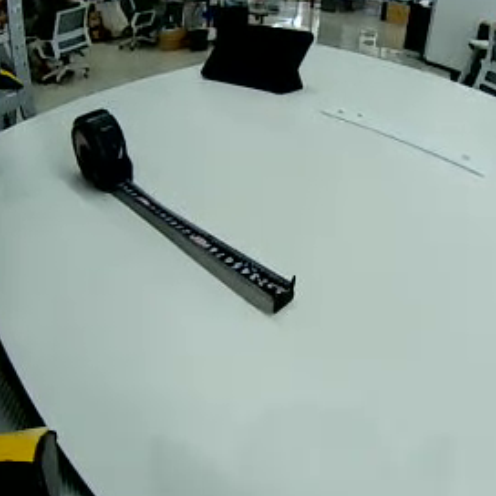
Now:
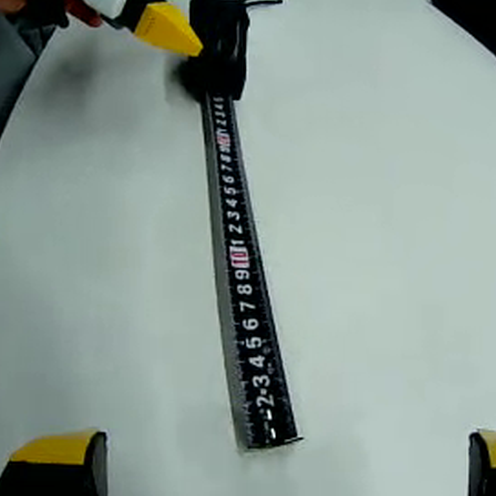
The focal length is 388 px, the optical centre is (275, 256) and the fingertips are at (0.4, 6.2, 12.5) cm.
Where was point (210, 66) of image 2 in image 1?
[109, 167]
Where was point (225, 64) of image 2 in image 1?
[116, 160]
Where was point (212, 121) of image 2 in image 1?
[129, 197]
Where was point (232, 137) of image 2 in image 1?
[151, 201]
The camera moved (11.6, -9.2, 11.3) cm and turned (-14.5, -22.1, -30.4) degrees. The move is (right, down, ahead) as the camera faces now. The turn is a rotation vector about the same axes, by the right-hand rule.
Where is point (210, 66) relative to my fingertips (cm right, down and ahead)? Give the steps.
In image 1: (109, 167)
Lens distortion: noticeable, but triangulation still works here
With the camera's turn undone = (109, 167) rotated by (14.5, 22.1, 30.4) degrees = (349, 29)
Shift in x = 349 - 210 = 139 px
Pixels from centre = 349 - 275 = 74 px
Depth = (focal length · move right - pixels from centre · move ahead) / shift = (388 · 11.6 - 74 · 11.3) / 139 = (4500.8 - 836.2) / 139 = 3664.6 / 139 = 26.4 cm
Right of the camera ≈ -4.9 cm
Down from the camera ≈ -14.3 cm
From the fingertips = (right, down, depth) - fingertips = (-4.9, -14.3, 26.4) - (0.4, 6.2, 12.5) = (-5.3, -20.5, 13.9) cm
Would the fingertips close on that exact spot? no
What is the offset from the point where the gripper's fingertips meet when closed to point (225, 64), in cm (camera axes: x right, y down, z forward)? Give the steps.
In image 1: (116, 160)
Lens distortion: noticeable, but triangulation still works here
With the camera's turn undone = (116, 160) rotated by (14.5, 22.1, 30.4) degrees = (359, 24)
Shift in x = 359 - 225 = 134 px
Pixels from centre = 359 - 275 = 84 px
Depth = (focal length · move right - pixels from centre · move ahead) / shift = (388 · 11.6 - 84 · 11.3) / 134 = (4500.8 - 949.2) / 134 = 3551.6 / 134 = 26.5 cm
Right of the camera ≈ -3.8 cm
Down from the camera ≈ -14.4 cm
From the fingertips = (right, down, depth) - fingertips = (-3.8, -14.4, 26.5) - (0.4, 6.2, 12.5) = (-4.2, -20.6, 14.0) cm
Would the fingertips close on that exact spot? no
